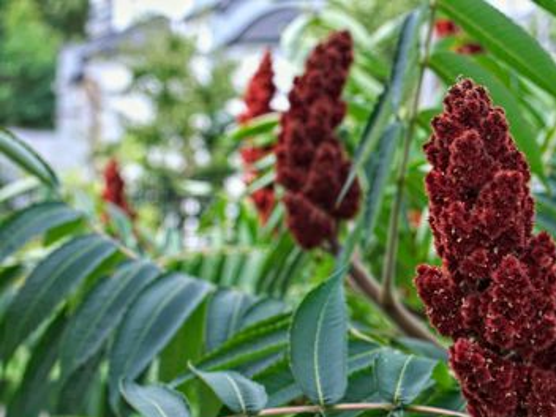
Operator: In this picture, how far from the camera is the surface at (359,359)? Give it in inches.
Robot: 30.4 inches.
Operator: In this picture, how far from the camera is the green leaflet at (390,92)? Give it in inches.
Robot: 32.1 inches.
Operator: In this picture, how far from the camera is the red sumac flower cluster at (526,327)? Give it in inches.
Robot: 22.8 inches.
